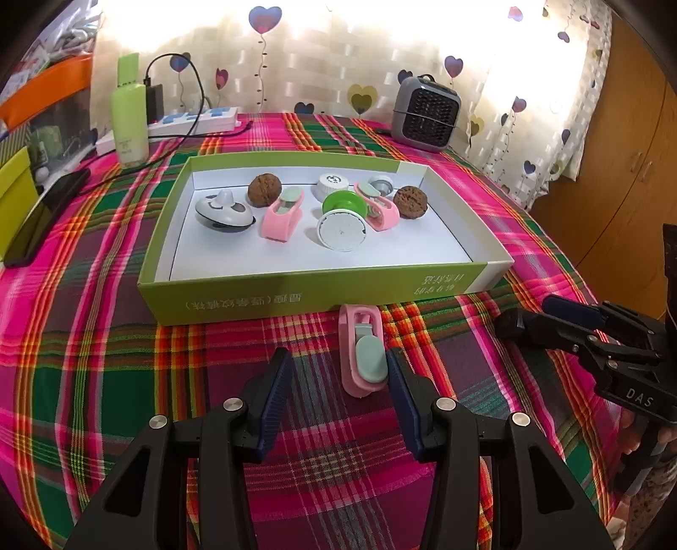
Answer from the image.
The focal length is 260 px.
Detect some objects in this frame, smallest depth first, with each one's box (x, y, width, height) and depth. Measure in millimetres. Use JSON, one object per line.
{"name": "pink clip", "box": [338, 305, 49, 93], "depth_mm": 110}
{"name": "green cardboard box", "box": [138, 151, 375, 174], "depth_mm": 146}
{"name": "pink clip", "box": [261, 188, 43, 54], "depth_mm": 164}
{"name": "white round cap", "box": [317, 209, 50, 43], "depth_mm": 167}
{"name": "green round lid", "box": [322, 190, 45, 28], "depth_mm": 177}
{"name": "pink clip", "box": [355, 183, 45, 48], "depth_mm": 193}
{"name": "white round cap", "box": [317, 173, 32, 29], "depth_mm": 206}
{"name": "white power strip", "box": [96, 107, 145, 49], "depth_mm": 299}
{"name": "gray fan heater", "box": [391, 74, 70, 78], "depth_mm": 347}

